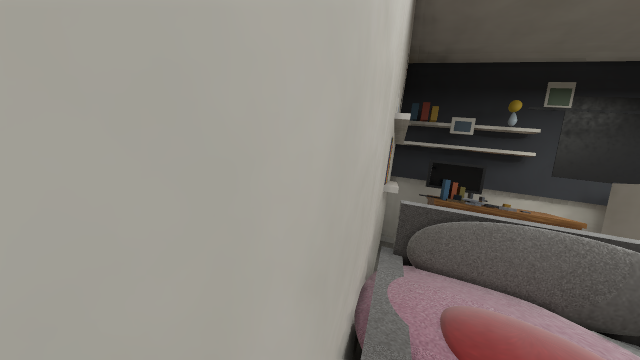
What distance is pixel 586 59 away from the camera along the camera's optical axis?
277.2cm

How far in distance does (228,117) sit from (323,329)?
0.325 metres

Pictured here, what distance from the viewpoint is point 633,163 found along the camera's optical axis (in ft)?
8.839

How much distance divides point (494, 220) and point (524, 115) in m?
2.861

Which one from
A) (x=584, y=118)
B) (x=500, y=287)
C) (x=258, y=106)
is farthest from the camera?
(x=584, y=118)

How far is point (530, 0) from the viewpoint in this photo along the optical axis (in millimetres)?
2036

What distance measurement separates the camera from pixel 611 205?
2.582 meters

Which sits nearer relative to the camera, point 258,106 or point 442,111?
point 258,106

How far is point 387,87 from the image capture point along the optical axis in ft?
2.231

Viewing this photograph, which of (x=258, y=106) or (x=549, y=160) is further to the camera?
(x=549, y=160)

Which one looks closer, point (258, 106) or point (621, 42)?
point (258, 106)

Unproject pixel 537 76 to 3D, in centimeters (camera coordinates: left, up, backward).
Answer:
(-287.0, 136.5, -296.8)

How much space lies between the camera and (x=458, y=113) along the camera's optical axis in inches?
128.45

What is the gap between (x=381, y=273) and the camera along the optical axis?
3.362 ft

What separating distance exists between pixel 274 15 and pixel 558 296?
1.451 metres

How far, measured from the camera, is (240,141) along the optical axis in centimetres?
9.0

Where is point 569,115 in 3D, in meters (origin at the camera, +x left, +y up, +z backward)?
(-3.183, 0.823, -2.870)

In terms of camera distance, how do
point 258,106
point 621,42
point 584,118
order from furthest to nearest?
point 584,118
point 621,42
point 258,106

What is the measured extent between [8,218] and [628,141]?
463.3 cm

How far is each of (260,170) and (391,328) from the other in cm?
75.6

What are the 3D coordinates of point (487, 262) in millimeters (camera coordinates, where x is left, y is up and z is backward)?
(-771, -380, -1036)

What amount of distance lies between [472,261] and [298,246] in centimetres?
119.7

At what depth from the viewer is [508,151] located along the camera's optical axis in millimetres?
2936
